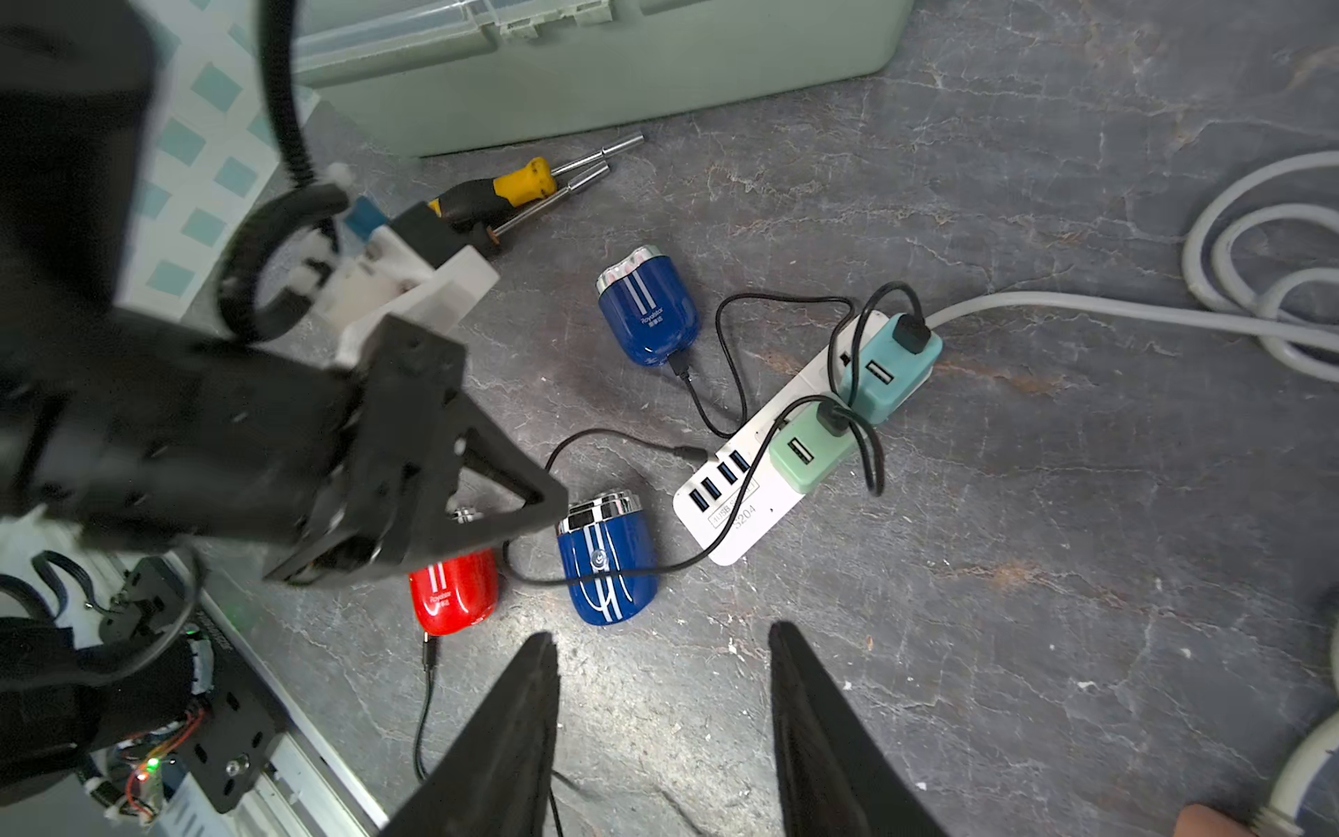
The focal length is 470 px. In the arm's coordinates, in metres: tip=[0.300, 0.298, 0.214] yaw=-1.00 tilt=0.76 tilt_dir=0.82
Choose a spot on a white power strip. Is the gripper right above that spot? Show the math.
White power strip: at (774, 498)
Where the gripper would land: (737, 588)
Gap right in the picture ~ 0.025 m
Gap up in the picture ~ 0.047 m
Picture right, in the arm's axes = (cos(yaw), sin(yaw)) = (cos(-1.00), sin(-1.00)) = (0.540, -0.841)
Picture up, in the arm's axes = (-sin(yaw), cos(yaw)) = (0.841, 0.540)
Move = gap right * picture right + gap up * picture up = 0.025 * (0.540, -0.841) + 0.047 * (0.841, 0.540) = (0.053, 0.004) m
New position = tip + move = (0.300, 0.298) + (0.053, 0.004) = (0.353, 0.302) m
Length of the move = sqrt(0.053**2 + 0.004**2) = 0.053 m
Lined up (within 0.02 m)? 0.053 >= 0.02, so no
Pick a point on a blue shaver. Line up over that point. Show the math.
Blue shaver: at (648, 309)
Where the gripper would land: (737, 588)
Gap right in the picture ~ -0.046 m
Gap up in the picture ~ 0.159 m
Picture right, in the arm's axes = (cos(yaw), sin(yaw)) = (cos(-1.00), sin(-1.00)) = (0.540, -0.841)
Picture up, in the arm's axes = (-sin(yaw), cos(yaw)) = (0.841, 0.540)
Move = gap right * picture right + gap up * picture up = -0.046 * (0.540, -0.841) + 0.159 * (0.841, 0.540) = (0.109, 0.125) m
New position = tip + move = (0.300, 0.298) + (0.109, 0.125) = (0.409, 0.423) m
Length of the move = sqrt(0.109**2 + 0.125**2) = 0.166 m
Lined up already (within 0.02 m)? 0.166 >= 0.02, so no
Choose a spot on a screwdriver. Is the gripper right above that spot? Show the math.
Screwdriver: at (476, 201)
Where the gripper would land: (737, 588)
Gap right in the picture ~ -0.183 m
Gap up in the picture ~ 0.258 m
Picture right, in the arm's axes = (cos(yaw), sin(yaw)) = (cos(-1.00), sin(-1.00)) = (0.540, -0.841)
Picture up, in the arm's axes = (-sin(yaw), cos(yaw)) = (0.841, 0.540)
Move = gap right * picture right + gap up * picture up = -0.183 * (0.540, -0.841) + 0.258 * (0.841, 0.540) = (0.118, 0.293) m
New position = tip + move = (0.300, 0.298) + (0.118, 0.293) = (0.418, 0.591) m
Length of the move = sqrt(0.118**2 + 0.293**2) = 0.316 m
Lined up (within 0.02 m)? 0.316 >= 0.02, so no
